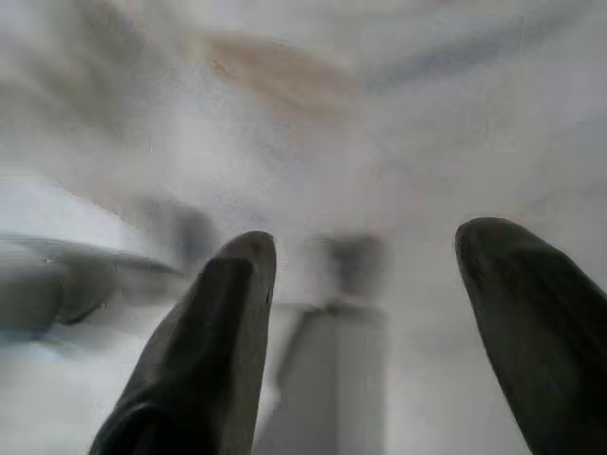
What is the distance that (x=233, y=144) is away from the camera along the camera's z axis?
66.5cm

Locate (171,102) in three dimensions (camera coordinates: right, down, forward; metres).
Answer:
(-0.237, -0.210, 0.674)

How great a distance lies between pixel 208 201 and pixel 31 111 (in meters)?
0.457

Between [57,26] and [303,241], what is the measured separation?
2.162 feet

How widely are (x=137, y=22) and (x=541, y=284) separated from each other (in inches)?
31.00

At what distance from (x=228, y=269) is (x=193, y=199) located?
2.106ft

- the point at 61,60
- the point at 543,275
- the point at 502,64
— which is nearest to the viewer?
the point at 543,275

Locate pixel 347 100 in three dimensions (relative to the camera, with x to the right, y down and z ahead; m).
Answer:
(0.069, -0.200, 0.635)

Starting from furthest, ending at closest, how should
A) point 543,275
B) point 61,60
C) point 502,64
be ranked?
point 61,60
point 502,64
point 543,275

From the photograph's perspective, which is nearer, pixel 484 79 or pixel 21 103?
pixel 484 79

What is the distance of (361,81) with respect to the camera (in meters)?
0.630

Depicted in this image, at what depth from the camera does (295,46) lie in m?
0.635

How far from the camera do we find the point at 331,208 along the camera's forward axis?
2.144 feet

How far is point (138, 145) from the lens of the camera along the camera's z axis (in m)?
0.695

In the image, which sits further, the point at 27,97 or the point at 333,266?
the point at 27,97

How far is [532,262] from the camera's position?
0.238 ft

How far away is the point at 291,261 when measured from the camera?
2.200 ft

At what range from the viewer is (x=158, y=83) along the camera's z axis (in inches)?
26.59

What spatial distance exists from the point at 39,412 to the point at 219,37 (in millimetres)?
871

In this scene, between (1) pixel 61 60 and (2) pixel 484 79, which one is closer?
(2) pixel 484 79

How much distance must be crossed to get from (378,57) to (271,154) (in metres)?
0.236

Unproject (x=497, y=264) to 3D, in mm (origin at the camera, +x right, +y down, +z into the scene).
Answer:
(40, 9, 80)

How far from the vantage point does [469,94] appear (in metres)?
0.621
